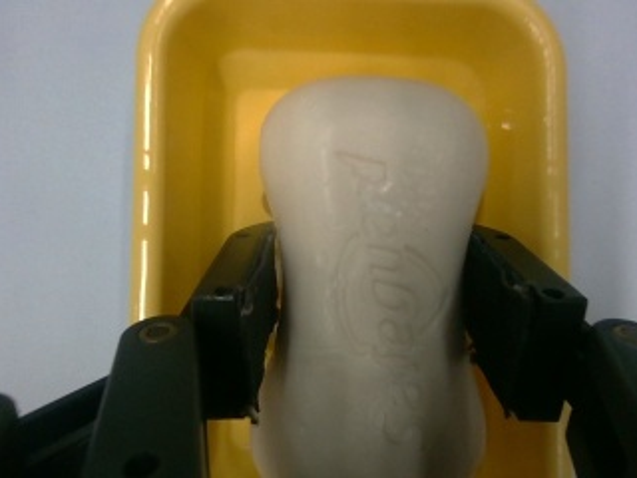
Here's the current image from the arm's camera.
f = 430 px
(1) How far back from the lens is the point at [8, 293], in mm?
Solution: About 121 millimetres.
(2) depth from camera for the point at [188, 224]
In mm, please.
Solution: About 102 millimetres.
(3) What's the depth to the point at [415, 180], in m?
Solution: About 0.074 metres.
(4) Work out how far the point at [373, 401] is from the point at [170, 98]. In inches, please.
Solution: About 3.0 inches.
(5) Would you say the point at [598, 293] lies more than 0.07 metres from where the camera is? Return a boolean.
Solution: True
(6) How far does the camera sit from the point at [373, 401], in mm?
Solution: About 72 millimetres.
